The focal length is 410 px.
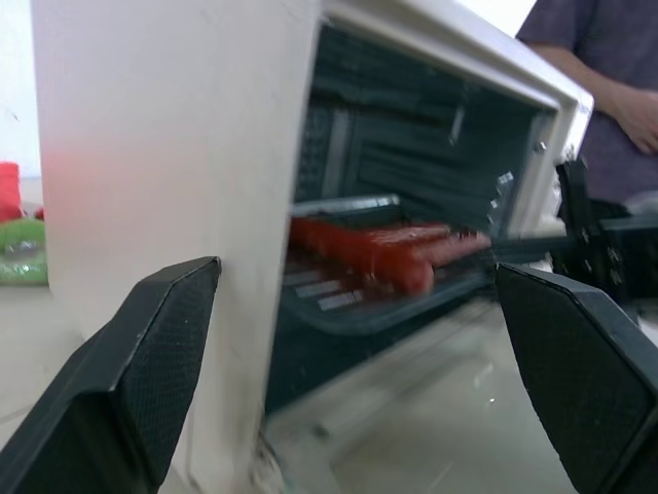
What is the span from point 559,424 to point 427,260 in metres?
0.118

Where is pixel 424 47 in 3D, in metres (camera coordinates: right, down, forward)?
(0.033, -0.069, 0.138)

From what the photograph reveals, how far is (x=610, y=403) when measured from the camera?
63 millimetres

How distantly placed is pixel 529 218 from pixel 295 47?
0.915ft

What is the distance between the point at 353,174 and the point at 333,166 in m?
0.026

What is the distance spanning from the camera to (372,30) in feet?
0.376

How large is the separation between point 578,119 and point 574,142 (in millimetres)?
19

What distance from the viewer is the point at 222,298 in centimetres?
11.6

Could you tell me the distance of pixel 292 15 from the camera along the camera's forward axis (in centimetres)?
9.3

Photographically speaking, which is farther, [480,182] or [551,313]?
[480,182]

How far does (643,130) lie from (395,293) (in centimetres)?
88.3

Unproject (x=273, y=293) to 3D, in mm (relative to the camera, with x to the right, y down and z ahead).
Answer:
(-14, 12, 104)

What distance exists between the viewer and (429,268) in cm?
18.6

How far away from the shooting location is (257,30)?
98 mm

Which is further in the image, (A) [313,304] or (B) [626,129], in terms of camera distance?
(B) [626,129]

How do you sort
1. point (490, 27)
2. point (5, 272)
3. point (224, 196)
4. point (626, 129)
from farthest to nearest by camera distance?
point (626, 129) → point (5, 272) → point (490, 27) → point (224, 196)

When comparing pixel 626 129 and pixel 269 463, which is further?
pixel 626 129

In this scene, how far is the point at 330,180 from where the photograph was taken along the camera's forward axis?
41.9 cm

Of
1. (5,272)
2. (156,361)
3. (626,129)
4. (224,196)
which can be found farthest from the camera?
(626,129)

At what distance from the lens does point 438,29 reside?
0.432 ft

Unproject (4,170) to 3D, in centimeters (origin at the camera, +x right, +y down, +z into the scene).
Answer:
(-26.7, -6.5, 32.9)

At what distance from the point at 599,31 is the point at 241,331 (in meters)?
1.024

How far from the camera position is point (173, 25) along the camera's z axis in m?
0.116
